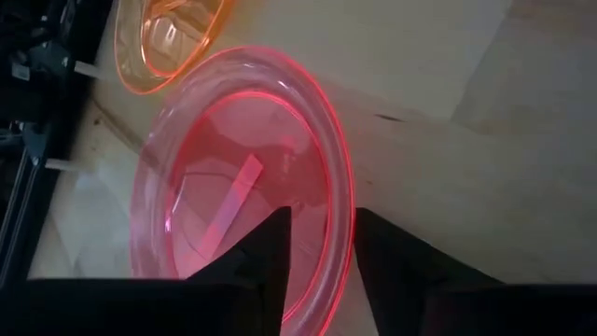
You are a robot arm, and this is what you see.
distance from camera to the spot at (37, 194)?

around 35.5 cm

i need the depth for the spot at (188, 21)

around 19.5 cm

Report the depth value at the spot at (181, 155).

around 17.7 cm

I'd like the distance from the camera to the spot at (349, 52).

around 11.4 cm

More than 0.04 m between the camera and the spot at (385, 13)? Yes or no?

yes

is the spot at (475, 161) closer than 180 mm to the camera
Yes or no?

yes

